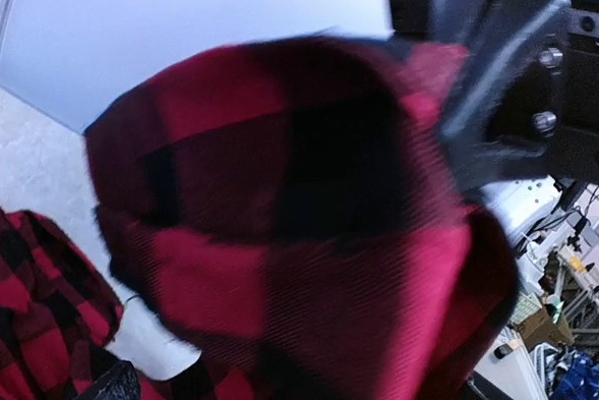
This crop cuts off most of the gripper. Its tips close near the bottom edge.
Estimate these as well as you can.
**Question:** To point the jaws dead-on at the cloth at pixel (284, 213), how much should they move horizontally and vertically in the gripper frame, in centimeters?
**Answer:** Left 0.1 cm and up 4.9 cm

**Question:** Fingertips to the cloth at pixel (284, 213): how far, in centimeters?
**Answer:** Approximately 5.0 cm

